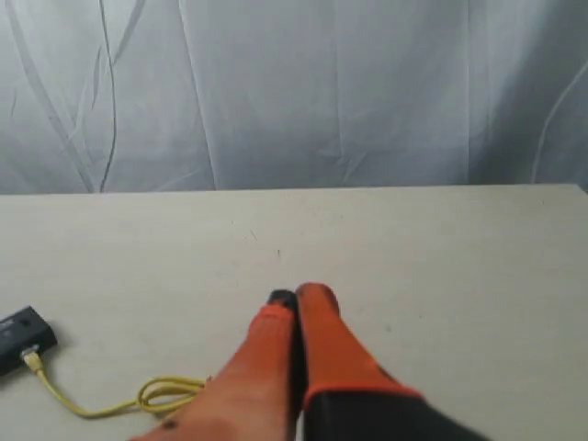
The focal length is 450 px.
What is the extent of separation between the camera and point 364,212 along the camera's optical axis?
2.128 feet

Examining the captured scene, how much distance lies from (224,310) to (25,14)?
618 millimetres

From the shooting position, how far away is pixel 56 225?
0.668 metres

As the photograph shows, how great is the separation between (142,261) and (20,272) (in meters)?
0.151

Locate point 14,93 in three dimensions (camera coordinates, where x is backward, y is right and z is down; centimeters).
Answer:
(-82.3, -50.1, -19.6)

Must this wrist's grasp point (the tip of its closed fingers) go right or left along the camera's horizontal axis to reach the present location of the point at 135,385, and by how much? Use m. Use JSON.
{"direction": "left", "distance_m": 0.142}

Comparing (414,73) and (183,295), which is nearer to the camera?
(183,295)

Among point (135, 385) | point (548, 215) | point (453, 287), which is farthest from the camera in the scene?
point (548, 215)

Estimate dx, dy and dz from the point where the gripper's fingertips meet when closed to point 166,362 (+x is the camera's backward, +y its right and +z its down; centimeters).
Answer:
(-30.9, -12.0, 11.7)

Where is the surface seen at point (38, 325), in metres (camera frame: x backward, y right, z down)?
(-0.452, -0.251, 0.122)

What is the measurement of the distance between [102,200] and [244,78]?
306mm

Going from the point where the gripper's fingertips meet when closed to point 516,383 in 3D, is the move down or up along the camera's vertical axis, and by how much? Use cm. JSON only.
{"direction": "down", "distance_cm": 12.0}

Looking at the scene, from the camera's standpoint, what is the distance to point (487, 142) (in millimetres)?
782

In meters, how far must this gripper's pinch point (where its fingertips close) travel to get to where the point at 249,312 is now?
0.375

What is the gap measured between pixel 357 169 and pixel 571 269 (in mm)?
393

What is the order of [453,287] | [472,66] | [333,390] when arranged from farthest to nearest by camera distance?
1. [472,66]
2. [453,287]
3. [333,390]

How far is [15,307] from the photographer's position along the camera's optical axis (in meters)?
0.512

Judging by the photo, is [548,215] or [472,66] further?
[472,66]

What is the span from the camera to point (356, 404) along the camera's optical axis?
0.067 m

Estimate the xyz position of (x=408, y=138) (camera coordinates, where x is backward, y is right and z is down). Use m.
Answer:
(-0.789, 0.201, -0.111)

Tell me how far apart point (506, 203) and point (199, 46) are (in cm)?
53.1

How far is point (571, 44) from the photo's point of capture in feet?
2.272

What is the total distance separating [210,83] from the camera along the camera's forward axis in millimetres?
773

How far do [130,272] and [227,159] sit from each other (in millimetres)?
340

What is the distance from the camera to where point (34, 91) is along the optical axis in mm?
816

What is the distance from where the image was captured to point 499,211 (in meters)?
0.630
